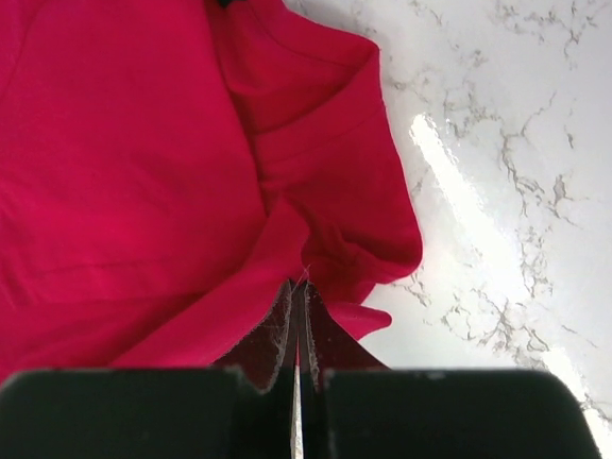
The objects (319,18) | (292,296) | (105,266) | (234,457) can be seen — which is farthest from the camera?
(105,266)

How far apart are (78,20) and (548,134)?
0.218m

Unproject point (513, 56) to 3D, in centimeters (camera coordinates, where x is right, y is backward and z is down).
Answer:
(8.8, -17.5, -7.3)

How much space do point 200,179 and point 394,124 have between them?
97mm

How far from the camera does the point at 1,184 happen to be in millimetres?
225

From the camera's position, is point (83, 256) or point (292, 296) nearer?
point (292, 296)

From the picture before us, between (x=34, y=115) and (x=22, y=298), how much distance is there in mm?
108

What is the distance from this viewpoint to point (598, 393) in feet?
0.705

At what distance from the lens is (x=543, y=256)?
0.198 meters

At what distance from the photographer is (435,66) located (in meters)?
0.181

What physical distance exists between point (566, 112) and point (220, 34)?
15.3 cm

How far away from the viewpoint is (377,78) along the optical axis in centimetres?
17.6

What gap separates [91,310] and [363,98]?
194 mm

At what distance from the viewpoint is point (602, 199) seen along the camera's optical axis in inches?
7.32

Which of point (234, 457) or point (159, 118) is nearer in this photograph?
point (234, 457)

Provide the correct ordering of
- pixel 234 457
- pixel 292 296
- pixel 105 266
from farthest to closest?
pixel 105 266 > pixel 292 296 > pixel 234 457

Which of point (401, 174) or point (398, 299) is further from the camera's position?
point (398, 299)

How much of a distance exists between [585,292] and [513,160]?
76mm

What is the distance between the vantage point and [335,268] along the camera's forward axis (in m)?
0.207

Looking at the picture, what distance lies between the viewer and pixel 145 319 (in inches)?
9.47

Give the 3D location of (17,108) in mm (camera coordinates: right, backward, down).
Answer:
(-148, -211, -62)

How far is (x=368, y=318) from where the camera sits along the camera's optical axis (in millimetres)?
202

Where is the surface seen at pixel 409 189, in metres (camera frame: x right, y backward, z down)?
(0.049, -0.198, -0.019)
